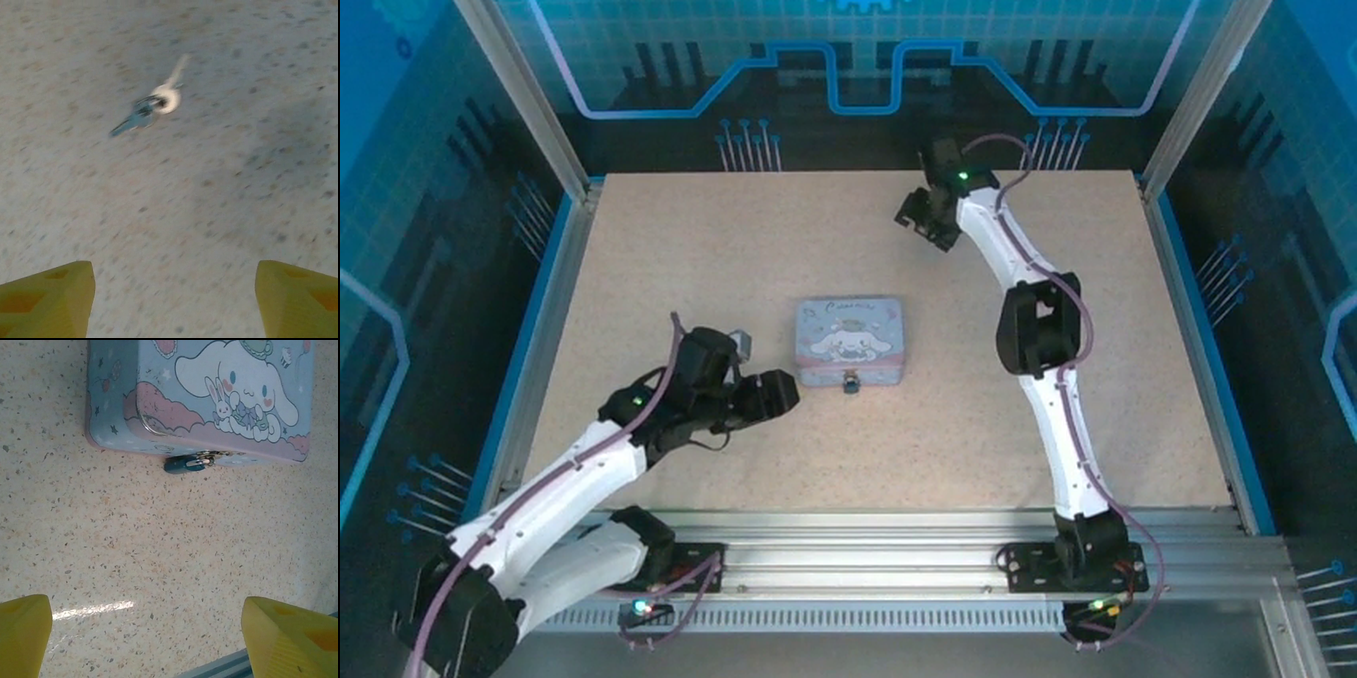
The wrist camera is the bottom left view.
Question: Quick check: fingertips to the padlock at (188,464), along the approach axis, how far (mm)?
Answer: Roughly 143 millimeters.

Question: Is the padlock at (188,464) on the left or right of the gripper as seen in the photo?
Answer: Right, I think.

